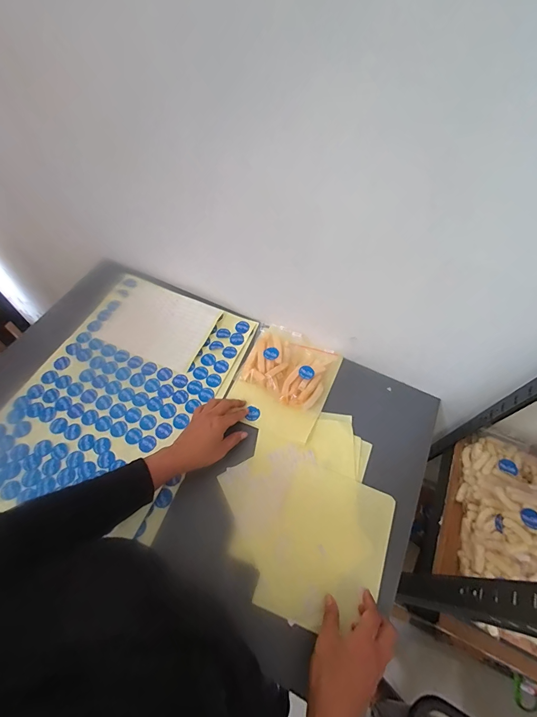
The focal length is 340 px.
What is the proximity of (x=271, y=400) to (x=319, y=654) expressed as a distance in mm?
342

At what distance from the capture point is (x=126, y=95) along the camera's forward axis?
0.774 m

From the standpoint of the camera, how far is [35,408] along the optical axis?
22.69 inches

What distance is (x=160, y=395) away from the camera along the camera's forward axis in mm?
600

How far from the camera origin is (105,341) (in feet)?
2.125

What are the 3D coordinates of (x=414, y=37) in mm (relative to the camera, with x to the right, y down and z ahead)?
(210, -463, 486)

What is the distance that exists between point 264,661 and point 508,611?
31.7 cm

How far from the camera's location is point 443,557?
50.9 cm

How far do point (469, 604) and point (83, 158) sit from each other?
120.7 cm

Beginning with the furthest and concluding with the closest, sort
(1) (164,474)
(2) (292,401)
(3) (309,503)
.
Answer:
(2) (292,401) > (3) (309,503) > (1) (164,474)

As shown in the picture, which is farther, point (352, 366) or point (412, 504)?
point (352, 366)

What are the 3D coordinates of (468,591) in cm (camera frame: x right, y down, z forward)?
(24.1, 28.0, 40.6)

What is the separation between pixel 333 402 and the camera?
0.610 m

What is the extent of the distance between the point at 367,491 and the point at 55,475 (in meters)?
0.491

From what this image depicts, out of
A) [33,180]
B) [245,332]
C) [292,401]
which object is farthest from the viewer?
[33,180]

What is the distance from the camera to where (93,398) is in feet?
1.935

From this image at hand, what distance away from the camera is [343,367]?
642 mm

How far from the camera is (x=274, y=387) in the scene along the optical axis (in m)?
0.605

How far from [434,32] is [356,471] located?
2.167ft

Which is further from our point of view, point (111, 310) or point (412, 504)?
point (111, 310)

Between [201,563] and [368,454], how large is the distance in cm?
31.5

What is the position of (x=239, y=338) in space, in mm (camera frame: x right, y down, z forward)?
(-58, -40, 672)

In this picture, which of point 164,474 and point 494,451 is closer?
point 164,474
